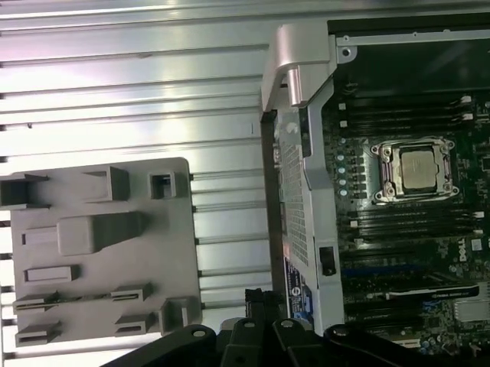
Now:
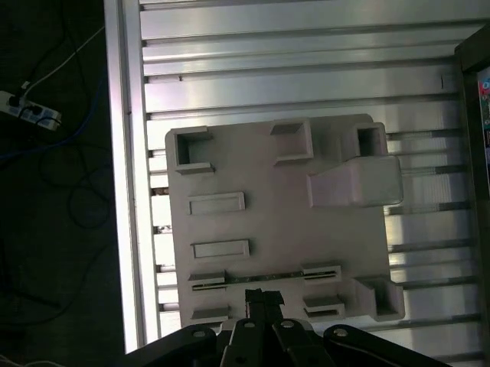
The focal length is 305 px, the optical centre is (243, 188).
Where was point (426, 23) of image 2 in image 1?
[239, 77]
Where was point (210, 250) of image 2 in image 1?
[39, 275]
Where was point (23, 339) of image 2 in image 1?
out of view
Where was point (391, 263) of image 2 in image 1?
[201, 286]
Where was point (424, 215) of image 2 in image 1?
[232, 244]
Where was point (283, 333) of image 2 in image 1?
on the gripper
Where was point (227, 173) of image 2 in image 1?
[59, 209]
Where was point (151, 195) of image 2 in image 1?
out of view
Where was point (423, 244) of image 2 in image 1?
[231, 269]
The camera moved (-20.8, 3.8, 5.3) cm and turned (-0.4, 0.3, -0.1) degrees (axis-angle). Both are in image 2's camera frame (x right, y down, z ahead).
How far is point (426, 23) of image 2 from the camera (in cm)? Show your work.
In image 1: (239, 77)
Lens distortion: small
Without the rotation = (239, 77) rotated by (0.4, -0.3, 0.1) degrees = (238, 75)
Parallax in x = 238 − 426 = -188 px
Pixels from centre = 238 − 243 = -5 px
Depth = (focal length × move right − pixels from centre × move ahead) ÷ parallax = (305 × (-20.8) − (-5) × 5.3) ÷ (-188) = (-6344 − (-26.5)) ÷ (-188) = -6317.5 ÷ (-188) = 33.6 cm
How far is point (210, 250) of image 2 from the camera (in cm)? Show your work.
In image 1: (39, 275)
Lens distortion: small
Without the rotation = (39, 275) rotated by (0.4, -0.3, 0.1) degrees = (37, 273)
Parallax in x = 37 − 210 = -173 px
Pixels from centre = 37 − 243 = -206 px
Depth = (focal length × move right − pixels from centre × move ahead) ÷ parallax = (305 × (-20.8) − (-206) × 5.3) ÷ (-173) = (-6344 − (-1091.8)) ÷ (-173) = -5252.2 ÷ (-173) = 30.4 cm
